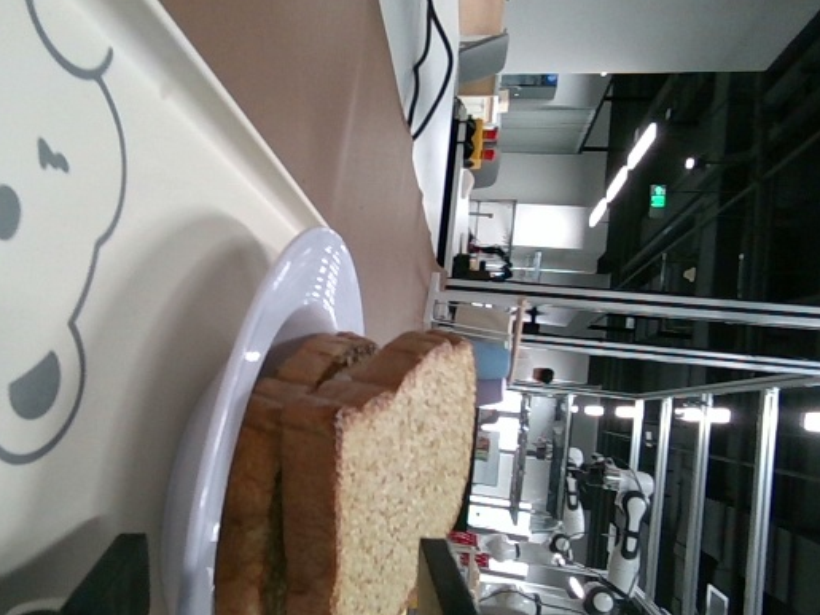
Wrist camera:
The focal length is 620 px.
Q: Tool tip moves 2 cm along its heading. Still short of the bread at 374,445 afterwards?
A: Yep
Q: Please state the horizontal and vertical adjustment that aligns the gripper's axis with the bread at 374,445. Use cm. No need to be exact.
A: 3 cm right, 3 cm up
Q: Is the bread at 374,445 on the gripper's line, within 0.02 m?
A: Nope
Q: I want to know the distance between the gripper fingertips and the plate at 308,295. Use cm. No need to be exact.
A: roughly 11 cm
